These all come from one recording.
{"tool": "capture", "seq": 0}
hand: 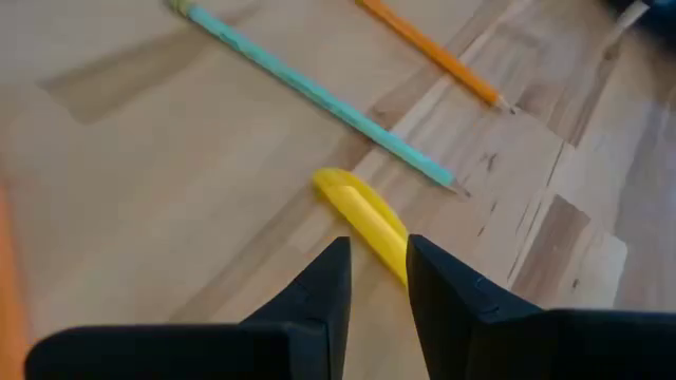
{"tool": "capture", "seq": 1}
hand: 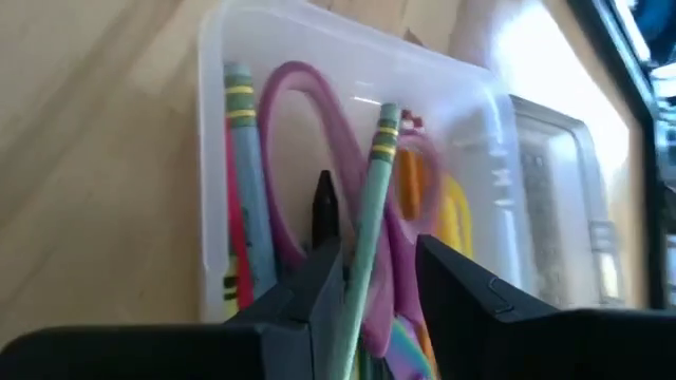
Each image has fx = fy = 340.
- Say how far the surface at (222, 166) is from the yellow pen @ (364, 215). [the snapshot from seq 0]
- The distance is about 6.3 cm.
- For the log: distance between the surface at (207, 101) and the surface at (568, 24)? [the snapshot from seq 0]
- Estimated: 26.4 cm.
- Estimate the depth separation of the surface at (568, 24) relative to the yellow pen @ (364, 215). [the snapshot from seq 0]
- Close to 11.5 cm.
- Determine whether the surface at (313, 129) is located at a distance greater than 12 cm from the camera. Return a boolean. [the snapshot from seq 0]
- true
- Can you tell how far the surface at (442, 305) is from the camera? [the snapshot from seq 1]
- It's 7.9 cm away.
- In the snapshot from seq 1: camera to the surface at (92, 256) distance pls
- The surface at (92, 256) sits about 8.9 cm away.
